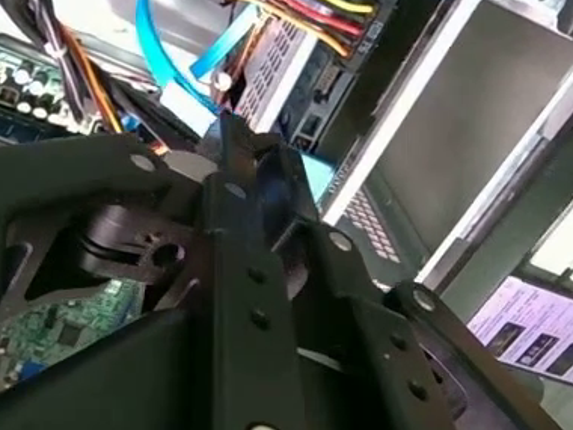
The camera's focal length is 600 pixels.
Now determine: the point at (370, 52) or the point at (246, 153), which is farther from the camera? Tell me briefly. That's the point at (370, 52).
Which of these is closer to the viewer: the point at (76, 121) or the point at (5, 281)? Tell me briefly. The point at (5, 281) is closer.
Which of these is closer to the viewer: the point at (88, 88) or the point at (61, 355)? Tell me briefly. The point at (88, 88) is in front.
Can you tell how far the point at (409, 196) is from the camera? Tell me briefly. Estimated at 0.306 m.
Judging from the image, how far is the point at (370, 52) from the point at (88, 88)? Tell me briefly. It comes to 0.140 m.
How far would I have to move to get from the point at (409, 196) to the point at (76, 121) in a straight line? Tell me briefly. Somewhere around 0.173 m.
